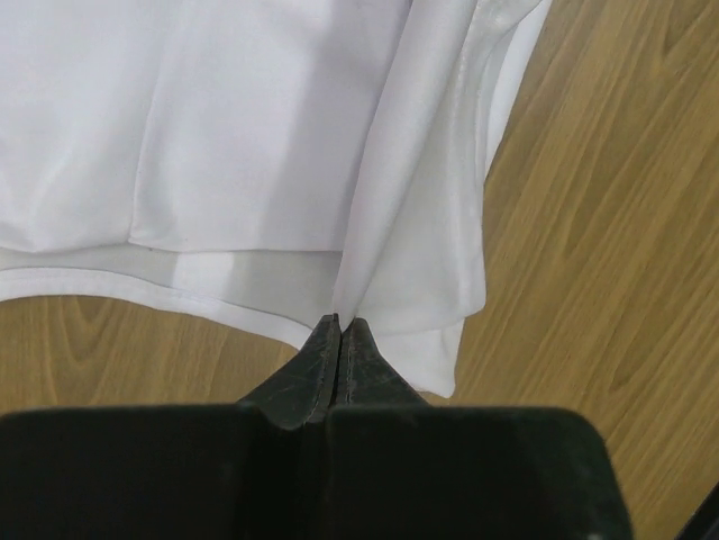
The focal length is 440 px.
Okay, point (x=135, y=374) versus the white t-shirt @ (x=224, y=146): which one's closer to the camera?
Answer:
white t-shirt @ (x=224, y=146)
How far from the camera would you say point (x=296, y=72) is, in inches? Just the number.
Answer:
7.2
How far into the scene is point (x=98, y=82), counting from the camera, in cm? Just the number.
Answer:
17.6
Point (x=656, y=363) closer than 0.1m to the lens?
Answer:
No
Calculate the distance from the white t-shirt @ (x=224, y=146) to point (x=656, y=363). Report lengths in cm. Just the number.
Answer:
25.8
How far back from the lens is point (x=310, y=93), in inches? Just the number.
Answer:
7.3
